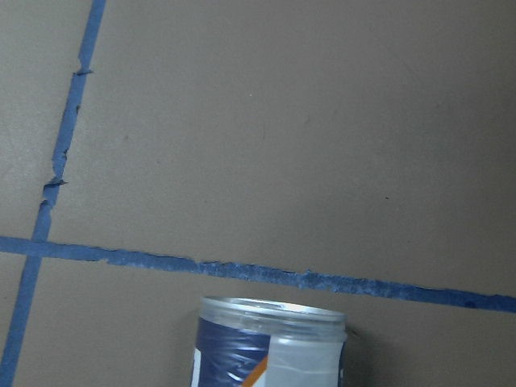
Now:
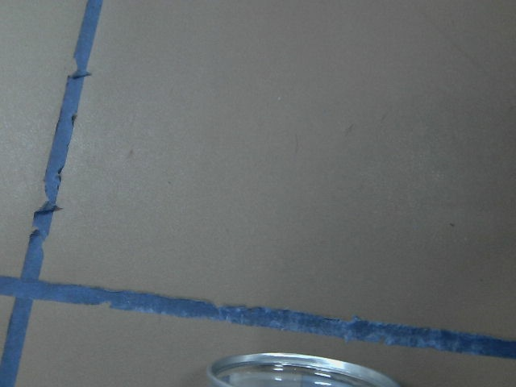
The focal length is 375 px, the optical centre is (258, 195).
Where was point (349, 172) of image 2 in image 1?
[306, 155]
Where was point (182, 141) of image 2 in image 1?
[169, 129]
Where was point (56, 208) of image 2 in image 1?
[62, 182]
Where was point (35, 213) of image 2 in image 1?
[45, 186]
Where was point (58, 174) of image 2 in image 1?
[64, 154]
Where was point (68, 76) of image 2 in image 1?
[74, 73]
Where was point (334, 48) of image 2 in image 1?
[296, 55]
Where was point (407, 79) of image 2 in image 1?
[355, 81]
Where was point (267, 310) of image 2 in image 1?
[237, 265]
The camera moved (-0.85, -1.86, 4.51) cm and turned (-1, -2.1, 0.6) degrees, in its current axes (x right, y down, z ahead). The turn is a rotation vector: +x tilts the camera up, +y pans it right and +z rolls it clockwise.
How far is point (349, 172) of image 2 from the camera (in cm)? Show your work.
In image 1: (306, 155)
Lens distortion: small
With the camera's turn undone = (306, 155) rotated by (1, 2.1, -0.6) degrees = (320, 148)
Disparity in x = 320 - 349 = -29 px
Pixels from centre = 320 - 258 = 62 px
Depth = (focal length · move right - pixels from centre · move ahead) / disparity = (375 · (-0.85) - 62 · 4.51) / (-29) = (-318.75 - 279.62) / (-29) = -598.37 / (-29) = 20.6 cm
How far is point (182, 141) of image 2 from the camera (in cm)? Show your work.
In image 1: (169, 129)
Lens distortion: small
With the camera's turn undone = (169, 129) rotated by (1, 2.1, -0.6) degrees = (182, 124)
Disparity in y = 124 - 141 = -17 px
Pixels from centre = 124 - 195 = -71 px
Depth = (focal length · move down - pixels from centre · move ahead) / disparity = (375 · (-1.86) - (-71) · 4.51) / (-17) = (-697.5 - (-320.21)) / (-17) = -377.29 / (-17) = 22.2 cm
